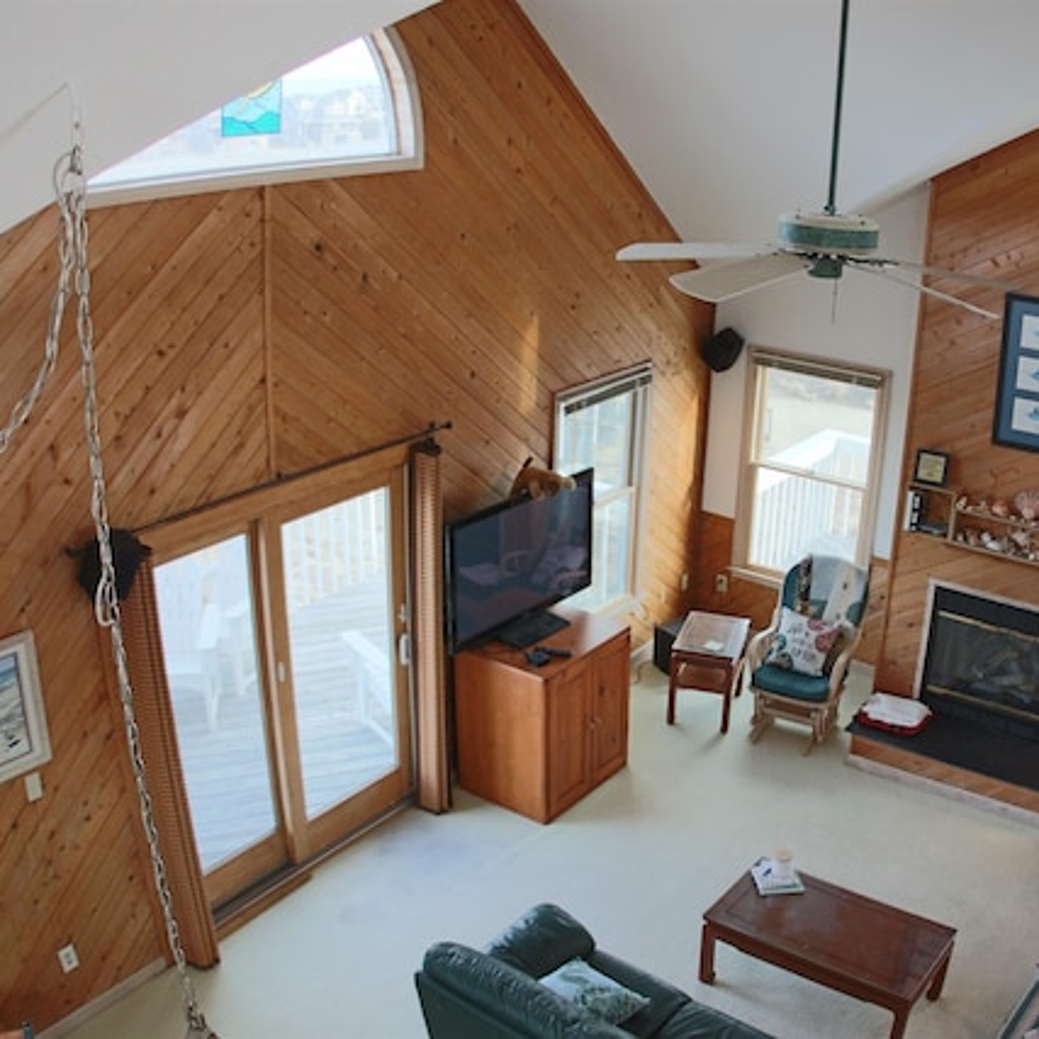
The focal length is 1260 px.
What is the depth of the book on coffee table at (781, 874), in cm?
560.5
